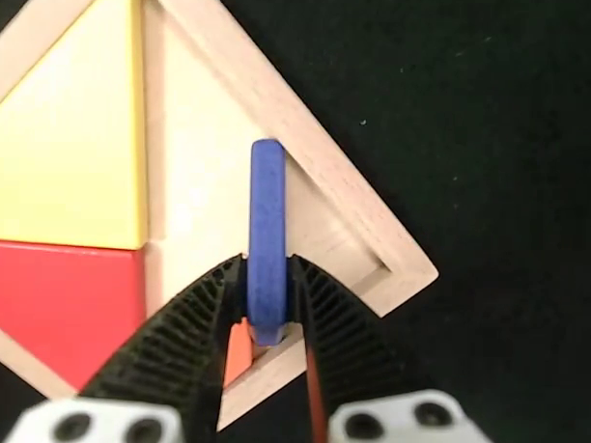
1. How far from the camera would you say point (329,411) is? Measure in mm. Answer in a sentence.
The z-distance from the camera to point (329,411) is 80 millimetres.
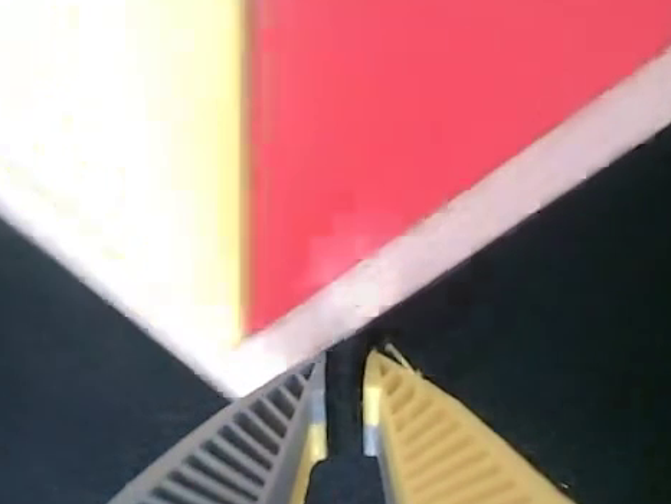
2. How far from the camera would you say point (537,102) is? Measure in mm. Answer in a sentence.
The z-distance from the camera to point (537,102) is 103 millimetres.
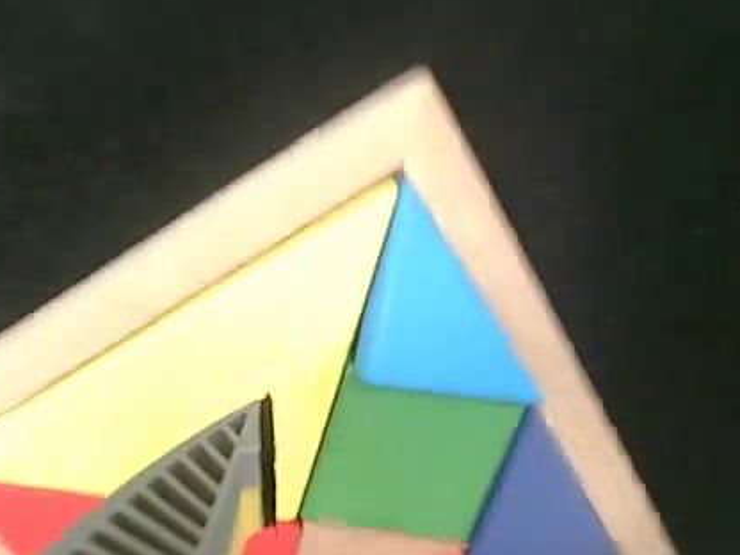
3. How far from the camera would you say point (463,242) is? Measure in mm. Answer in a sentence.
The z-distance from the camera to point (463,242) is 143 millimetres.
